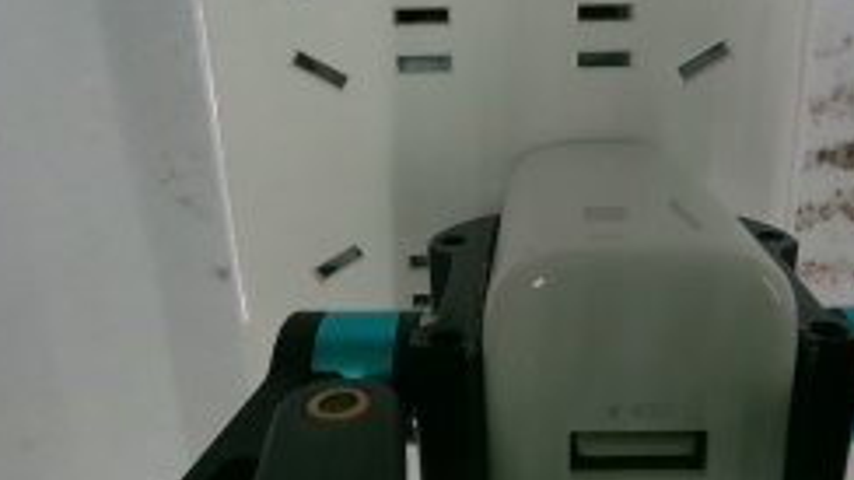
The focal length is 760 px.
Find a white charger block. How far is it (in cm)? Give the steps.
Position in the image: (642, 313)
Endpoints: (488, 399), (789, 399)
Apparent span = 789 - 488 = 301 px
Real span ~ 2.9 cm
Distance = focal length * real span / apparent span = 760 * 2.9 / 301 = 7.3 cm
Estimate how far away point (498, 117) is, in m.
0.11
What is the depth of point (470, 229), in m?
0.11
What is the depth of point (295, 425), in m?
0.07
